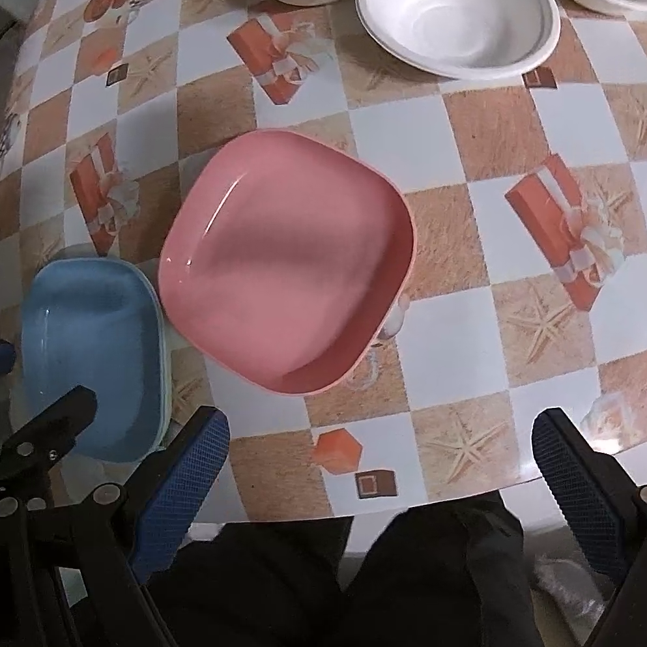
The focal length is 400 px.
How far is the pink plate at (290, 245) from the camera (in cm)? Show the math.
True size ≈ 14.1 cm
Opposite edges: (225, 366), (344, 153)
Size in pixels = √((344 - 225)² + (366 - 153)²) = 244 px
Distance = focal length × true size / size in pixels = 400 × 14.1 / 244 = 23.1 cm
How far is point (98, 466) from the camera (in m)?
0.243
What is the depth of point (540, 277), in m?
0.234
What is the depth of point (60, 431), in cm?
10.8
